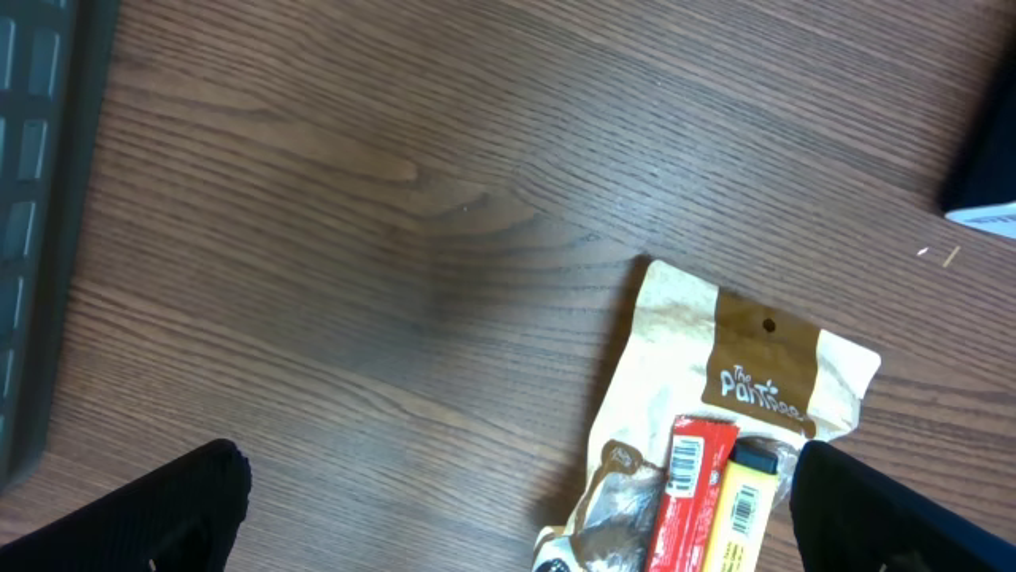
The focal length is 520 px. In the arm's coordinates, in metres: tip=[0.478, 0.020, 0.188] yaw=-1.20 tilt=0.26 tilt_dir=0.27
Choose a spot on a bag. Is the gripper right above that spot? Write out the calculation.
Bag: at (716, 415)
Where the gripper would land: (498, 281)
Gap right in the image ≈ 0.110 m
Gap up in the image ≈ -0.060 m
Image right, in the arm's axes = (cos(yaw), sin(yaw)) = (cos(-1.20), sin(-1.20)) = (0.362, -0.932)
Image up, in the arm's axes = (-sin(yaw), cos(yaw)) = (0.932, 0.362)
Move = gap right × image right + gap up × image up = 0.110 × (0.362, -0.932) + (-0.060) × (0.932, 0.362) = (-0.016, -0.124) m
Goal = tip + move = (0.478, 0.020) + (-0.016, -0.124) = (0.462, -0.104) m
Distance to move = √((-0.016)² + (-0.124)²) = 0.125 m
Lined up (within 0.02 m)? 0.125 ≥ 0.02, so no
